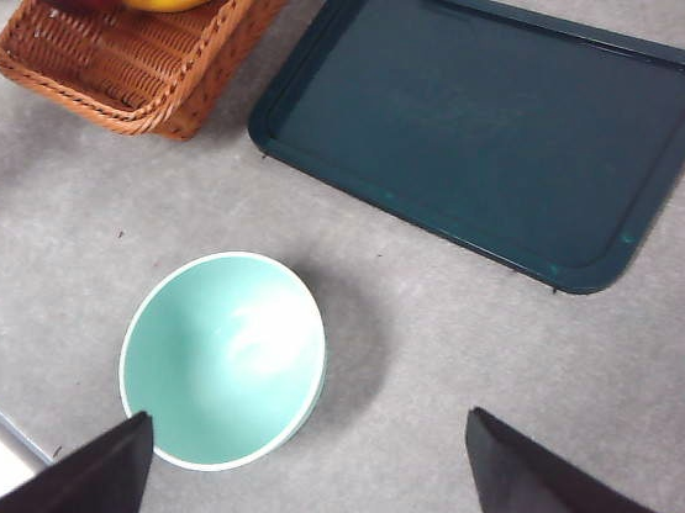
<question>Up or down, and how much, to bring the fingers in line with the dark tray @ (x=479, y=137) in the wrist camera picture?</question>
<answer>37 mm up.</answer>
<question>left/right distance from the fingertips to the dark tray @ (x=479, y=137)</question>
<answer>107 mm to the right.</answer>
